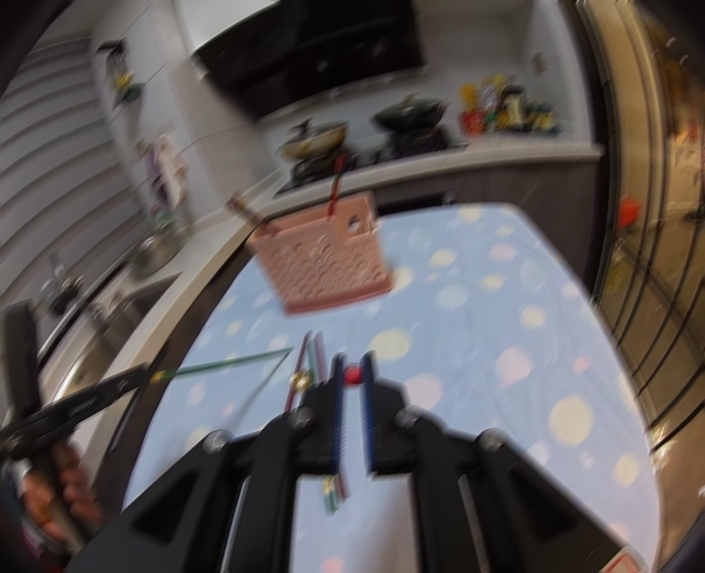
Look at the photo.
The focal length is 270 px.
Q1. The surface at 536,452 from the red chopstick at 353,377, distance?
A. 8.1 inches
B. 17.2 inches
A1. A. 8.1 inches

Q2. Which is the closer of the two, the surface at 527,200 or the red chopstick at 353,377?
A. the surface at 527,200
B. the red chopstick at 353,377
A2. B. the red chopstick at 353,377

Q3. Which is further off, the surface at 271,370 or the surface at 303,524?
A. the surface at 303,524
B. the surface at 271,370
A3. B. the surface at 271,370

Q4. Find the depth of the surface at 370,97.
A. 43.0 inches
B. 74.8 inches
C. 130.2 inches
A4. A. 43.0 inches

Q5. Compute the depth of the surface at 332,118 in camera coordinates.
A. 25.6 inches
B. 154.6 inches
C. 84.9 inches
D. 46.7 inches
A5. D. 46.7 inches

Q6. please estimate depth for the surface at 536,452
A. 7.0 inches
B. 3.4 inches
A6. A. 7.0 inches

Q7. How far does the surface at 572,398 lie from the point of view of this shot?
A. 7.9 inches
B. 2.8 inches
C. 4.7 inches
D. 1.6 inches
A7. A. 7.9 inches

